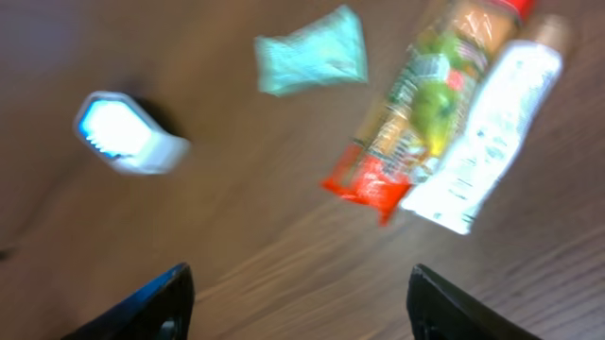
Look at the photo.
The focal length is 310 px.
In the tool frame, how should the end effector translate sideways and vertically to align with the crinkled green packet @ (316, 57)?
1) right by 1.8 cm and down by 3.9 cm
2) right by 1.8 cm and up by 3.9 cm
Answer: 2) right by 1.8 cm and up by 3.9 cm
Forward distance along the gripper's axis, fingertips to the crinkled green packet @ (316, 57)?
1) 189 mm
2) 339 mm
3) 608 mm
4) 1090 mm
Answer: 2) 339 mm
